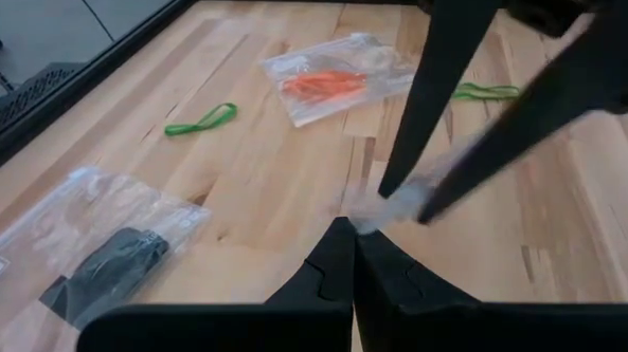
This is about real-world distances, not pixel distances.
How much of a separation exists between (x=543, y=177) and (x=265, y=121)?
0.866ft

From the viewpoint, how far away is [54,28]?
259.5cm

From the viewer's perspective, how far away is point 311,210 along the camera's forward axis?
277 mm

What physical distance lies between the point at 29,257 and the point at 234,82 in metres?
0.266

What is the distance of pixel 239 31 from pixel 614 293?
0.526 metres

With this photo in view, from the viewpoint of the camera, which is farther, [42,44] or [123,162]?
[42,44]

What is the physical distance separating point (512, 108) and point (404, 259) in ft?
0.181

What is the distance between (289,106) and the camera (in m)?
0.375

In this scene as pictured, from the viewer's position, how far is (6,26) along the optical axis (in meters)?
2.672

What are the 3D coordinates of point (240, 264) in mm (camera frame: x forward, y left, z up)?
(247, 52, -64)

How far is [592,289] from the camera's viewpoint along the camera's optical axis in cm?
21.5

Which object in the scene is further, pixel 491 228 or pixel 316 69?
pixel 316 69

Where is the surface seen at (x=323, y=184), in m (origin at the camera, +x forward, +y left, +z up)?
(0.295, -0.008, -0.007)

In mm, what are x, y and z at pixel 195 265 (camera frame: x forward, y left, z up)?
(249, 86, -65)

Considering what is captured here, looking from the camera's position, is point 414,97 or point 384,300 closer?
point 384,300

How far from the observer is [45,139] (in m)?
0.373

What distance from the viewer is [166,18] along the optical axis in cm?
55.8

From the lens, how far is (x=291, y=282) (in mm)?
65

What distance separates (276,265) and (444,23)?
0.193m

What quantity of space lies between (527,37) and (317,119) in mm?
321

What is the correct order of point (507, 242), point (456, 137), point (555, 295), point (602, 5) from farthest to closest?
point (456, 137) > point (507, 242) > point (555, 295) > point (602, 5)

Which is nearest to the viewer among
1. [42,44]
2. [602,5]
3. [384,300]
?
[384,300]

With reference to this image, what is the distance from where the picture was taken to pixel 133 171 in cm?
32.4
